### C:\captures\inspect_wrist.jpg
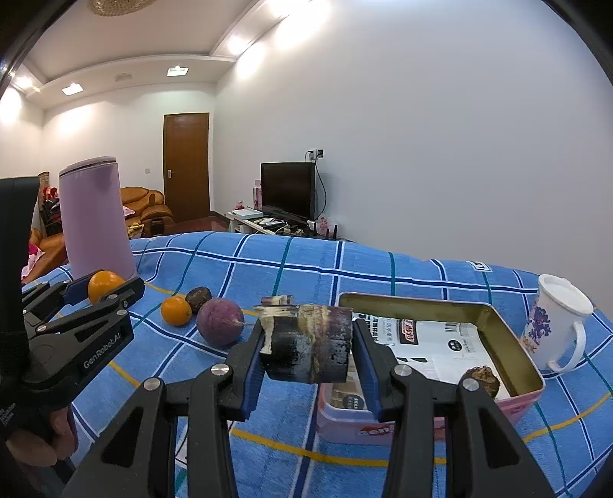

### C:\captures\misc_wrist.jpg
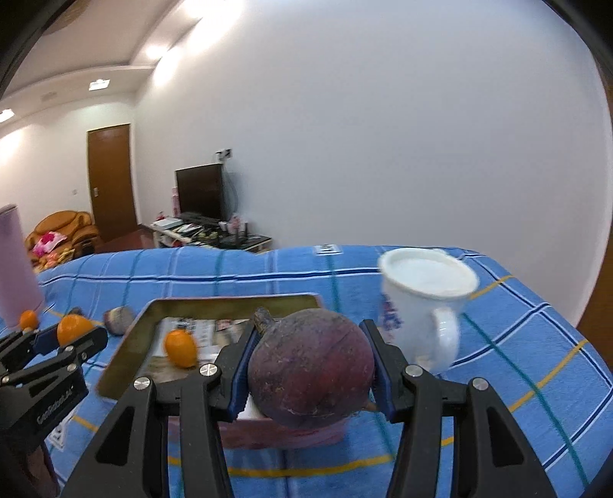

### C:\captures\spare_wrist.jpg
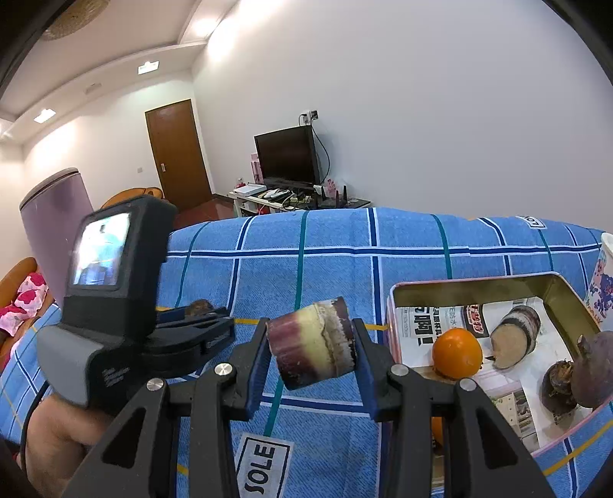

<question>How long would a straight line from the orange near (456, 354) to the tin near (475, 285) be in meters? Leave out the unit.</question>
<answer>0.07</answer>
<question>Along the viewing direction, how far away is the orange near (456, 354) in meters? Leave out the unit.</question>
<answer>0.13</answer>
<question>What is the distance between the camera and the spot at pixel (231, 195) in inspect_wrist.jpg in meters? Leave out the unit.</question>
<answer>3.34</answer>
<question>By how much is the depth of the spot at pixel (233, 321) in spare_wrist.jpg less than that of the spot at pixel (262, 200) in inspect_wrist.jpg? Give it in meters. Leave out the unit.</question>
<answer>2.12</answer>
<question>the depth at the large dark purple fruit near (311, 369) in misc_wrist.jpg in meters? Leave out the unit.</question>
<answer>0.07</answer>
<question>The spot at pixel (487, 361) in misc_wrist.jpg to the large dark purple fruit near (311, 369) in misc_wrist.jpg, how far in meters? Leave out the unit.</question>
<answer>0.23</answer>
